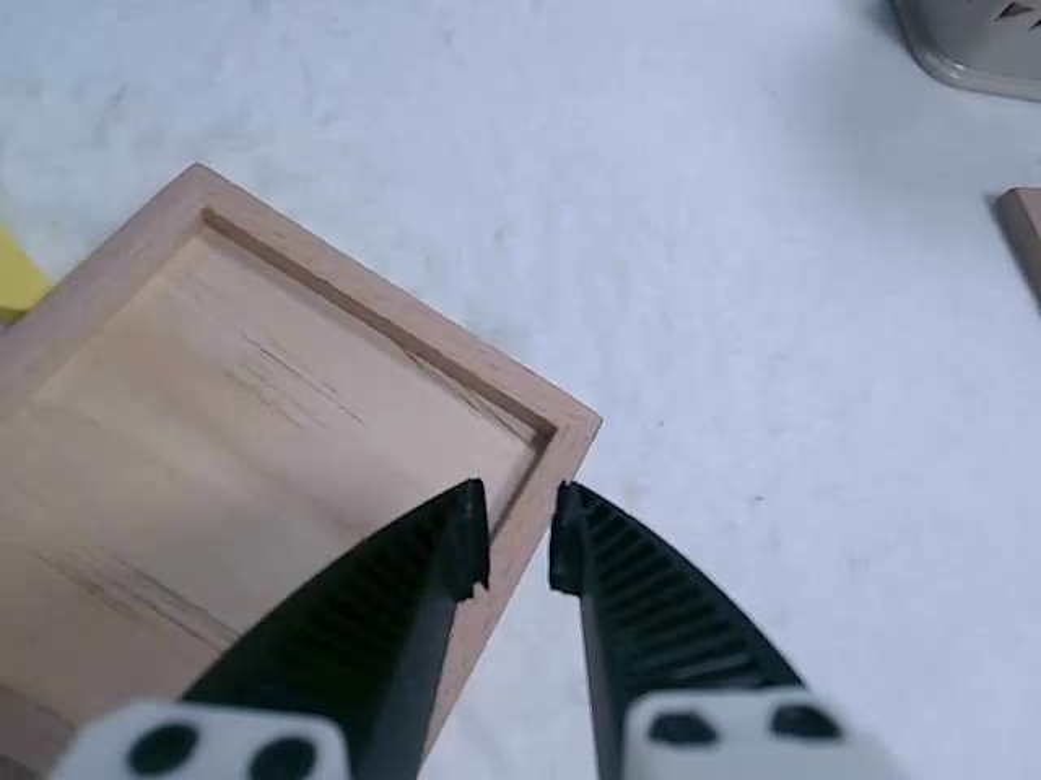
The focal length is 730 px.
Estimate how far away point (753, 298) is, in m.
0.222
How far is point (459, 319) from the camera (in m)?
0.194
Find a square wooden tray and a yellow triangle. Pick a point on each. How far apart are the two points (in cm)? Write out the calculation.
Square wooden tray: pixel (230, 402), depth ≈ 17.0 cm
Yellow triangle: pixel (23, 285), depth ≈ 16.5 cm
Offset across the image ≈ 5.2 cm
Depth offset = 17.0 - 16.5 = 0.5 cm
Distance = sqrt(offset across the image^2 + depth offset^2) = sqrt(5.2^2 + 0.5^2) = 5.2 cm
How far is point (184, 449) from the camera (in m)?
0.163
